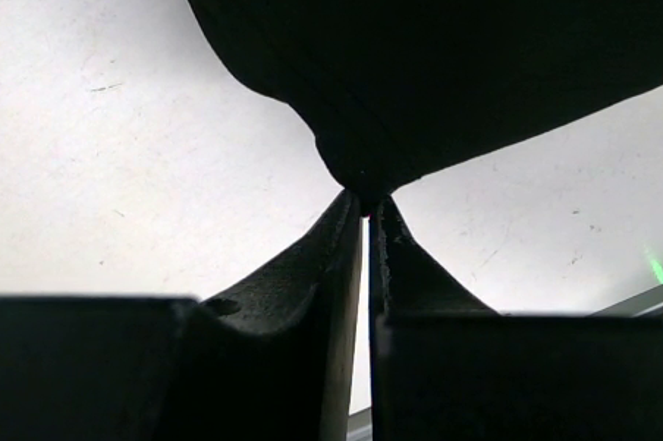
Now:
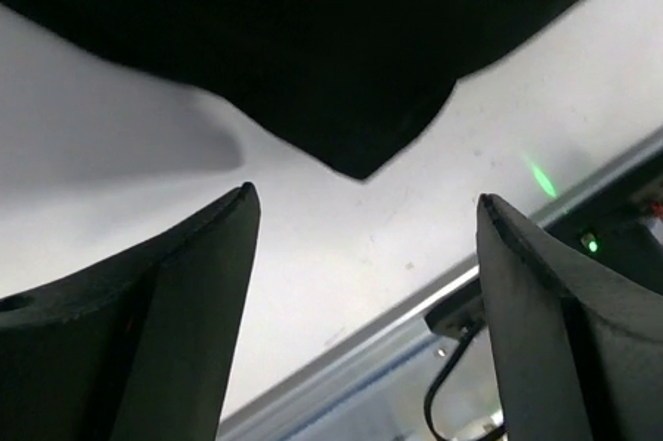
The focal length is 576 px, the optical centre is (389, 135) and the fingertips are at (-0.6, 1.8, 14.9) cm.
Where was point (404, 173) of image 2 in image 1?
[504, 214]
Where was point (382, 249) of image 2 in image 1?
[482, 288]
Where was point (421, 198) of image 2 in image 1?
[522, 244]
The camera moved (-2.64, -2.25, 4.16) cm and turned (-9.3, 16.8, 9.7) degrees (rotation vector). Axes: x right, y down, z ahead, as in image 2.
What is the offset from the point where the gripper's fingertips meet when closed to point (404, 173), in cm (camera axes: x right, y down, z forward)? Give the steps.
Match in image 1: (504, 214)
Lens distortion: small
Corrected for the turn = (504, 214) rotated by (9.3, -16.8, -9.7) degrees = (337, 113)
Parallax in x = 337 - 404 = -67 px
Pixels from centre = 337 - 389 = -52 px
Depth = (focal length * move right - pixels from centre * move ahead) / parallax = (576 * (-2.64) - (-52) * 4.16) / (-67) = (-1520.64 - (-216.32)) / (-67) = -1304.32 / (-67) = 19.5 cm
Right of the camera = (x - centre x) * depth / focal length = (404 - 389) * 19.5 / 576 = 0.5 cm
Down from the camera = (y - centre y) * depth / focal length = (173 - 135) * 19.5 / 576 = 1.3 cm
From the fingertips = (right, down, depth) - fingertips = (0.5, 1.3, 19.5) - (-0.6, 1.8, 14.9) = (1.1, -0.5, 4.6) cm
If I closed now, would that point be between the fingertips? no
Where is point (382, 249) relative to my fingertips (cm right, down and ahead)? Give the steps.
Match in image 1: (482, 288)
Lens distortion: small
Corrected for the turn = (482, 288) rotated by (9.3, -16.8, -9.7) degrees = (328, 187)
Parallax in y = 187 - 249 = -62 px
Pixels from centre = 187 - 135 = 52 px
Depth = (focal length * move down - pixels from centre * move ahead) / parallax = (576 * (-2.25) - 52 * 4.16) / (-62) = (-1296 - 216.32) / (-62) = -1512.32 / (-62) = 24.4 cm
Right of the camera = (x - centre x) * depth / focal length = (382 - 389) * 24.4 / 576 = -0.3 cm
Down from the camera = (y - centre y) * depth / focal length = (249 - 135) * 24.4 / 576 = 4.8 cm
From the fingertips = (right, down, depth) - fingertips = (-0.3, 4.8, 24.4) - (-0.6, 1.8, 14.9) = (0.3, 3.0, 9.5) cm
If I closed now, would that point be between the fingertips? no
